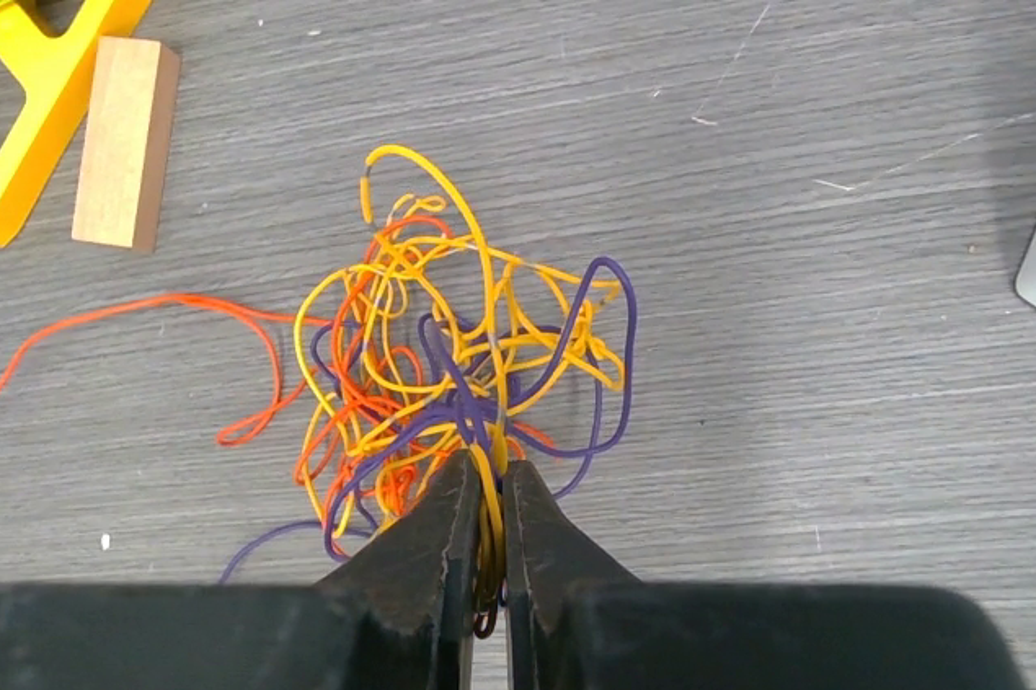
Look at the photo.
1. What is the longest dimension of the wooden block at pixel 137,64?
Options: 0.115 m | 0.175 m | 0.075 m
0.075 m
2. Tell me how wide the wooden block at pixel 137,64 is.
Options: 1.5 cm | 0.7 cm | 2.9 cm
2.9 cm
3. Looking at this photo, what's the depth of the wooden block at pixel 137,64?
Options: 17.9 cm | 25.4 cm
25.4 cm
